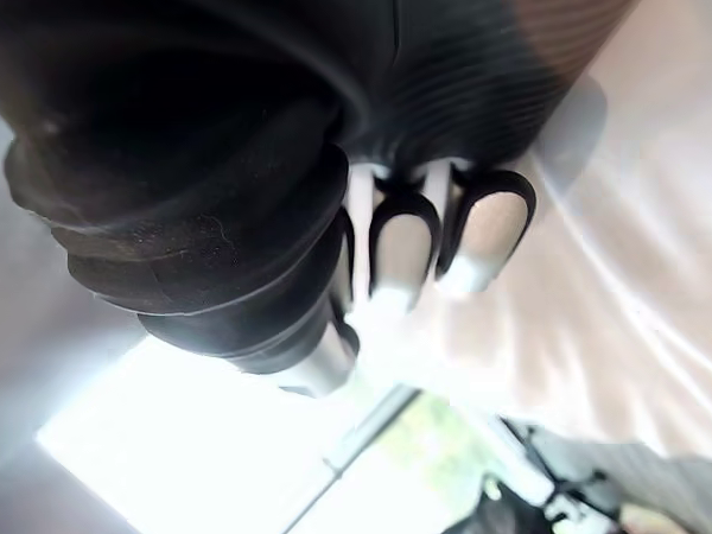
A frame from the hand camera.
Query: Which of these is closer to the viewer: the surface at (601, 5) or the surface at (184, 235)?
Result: I'd say the surface at (184, 235).
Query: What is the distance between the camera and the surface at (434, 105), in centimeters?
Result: Depth: 8.0 cm.
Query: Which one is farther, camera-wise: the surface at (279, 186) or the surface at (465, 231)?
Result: Probably the surface at (465, 231).
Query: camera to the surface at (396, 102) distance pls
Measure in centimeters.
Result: Around 7.8 cm.
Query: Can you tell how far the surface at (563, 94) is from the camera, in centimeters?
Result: Around 9.1 cm.
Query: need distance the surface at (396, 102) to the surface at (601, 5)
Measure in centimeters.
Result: Just about 4.5 cm.
